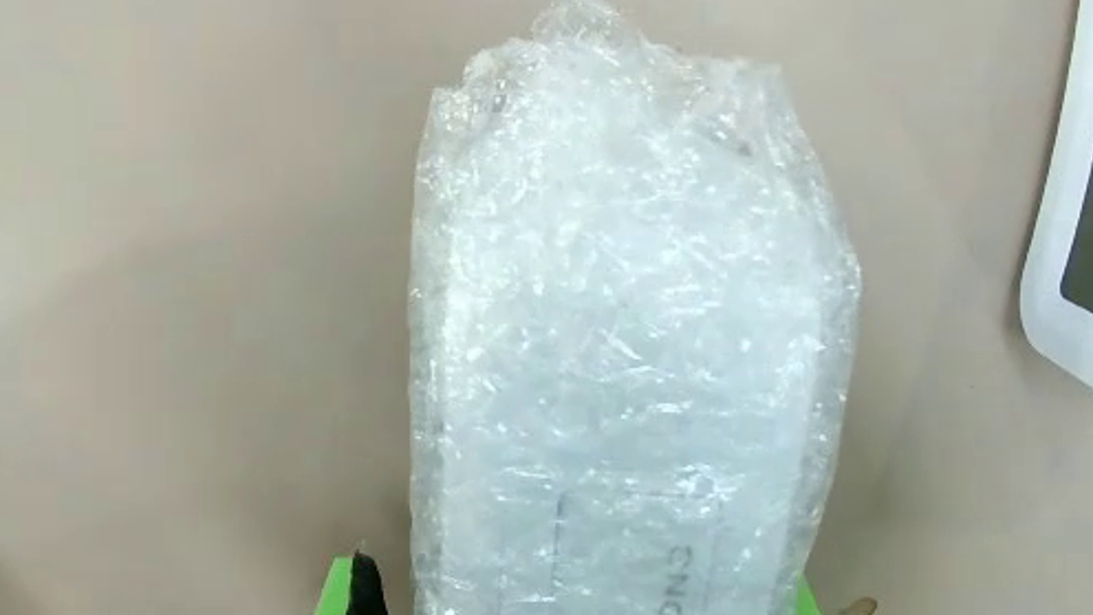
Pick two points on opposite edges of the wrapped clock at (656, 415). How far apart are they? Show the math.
Physical size ≈ 5.5 cm
Edges: (410, 415), (842, 415)
Apparent size = 842 - 410 = 432 px
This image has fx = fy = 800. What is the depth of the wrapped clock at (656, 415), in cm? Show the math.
Distance = focal length × physical size / apparent size = 800 × 5.5 / 432 = 10.2 cm
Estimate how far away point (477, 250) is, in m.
0.090
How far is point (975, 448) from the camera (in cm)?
17.4
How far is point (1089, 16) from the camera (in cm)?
13.1
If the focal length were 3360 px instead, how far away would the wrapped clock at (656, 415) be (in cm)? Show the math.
Distance = focal length × physical size / apparent size = 3360 × 5.5 / 432 = 42.8 cm
